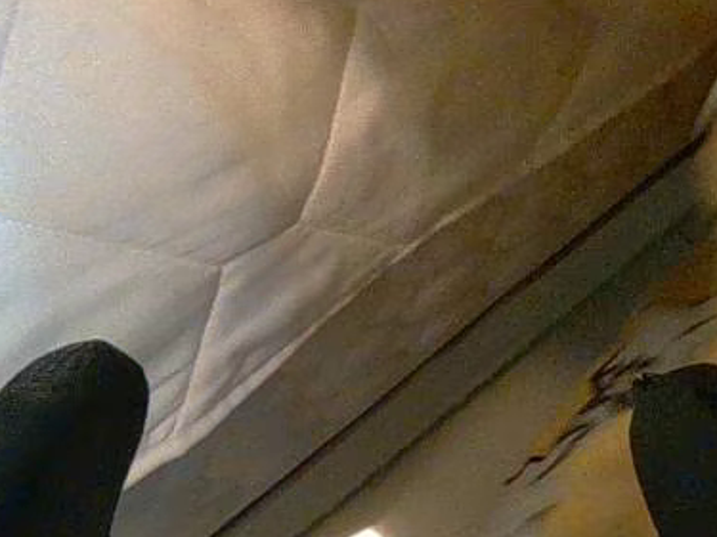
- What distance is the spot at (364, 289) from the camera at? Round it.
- 34 centimeters
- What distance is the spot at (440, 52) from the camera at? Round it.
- 30 centimeters
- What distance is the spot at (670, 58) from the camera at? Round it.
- 36 centimeters
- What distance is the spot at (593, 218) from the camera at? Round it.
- 52 centimeters
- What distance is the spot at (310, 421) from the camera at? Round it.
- 45 centimeters
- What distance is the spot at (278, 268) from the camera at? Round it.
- 30 centimeters
